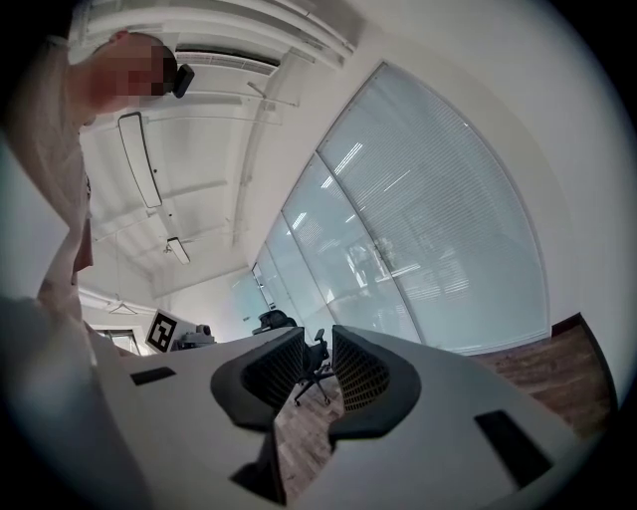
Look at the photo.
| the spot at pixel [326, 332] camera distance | 2.33 m |
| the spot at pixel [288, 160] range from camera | 1.85 m |
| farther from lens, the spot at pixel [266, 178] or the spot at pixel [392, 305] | the spot at pixel [266, 178] |
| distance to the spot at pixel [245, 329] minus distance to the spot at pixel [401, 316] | 2.71 m |
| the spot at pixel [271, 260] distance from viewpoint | 3.22 m |
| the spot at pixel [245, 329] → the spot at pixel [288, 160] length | 4.44 m |
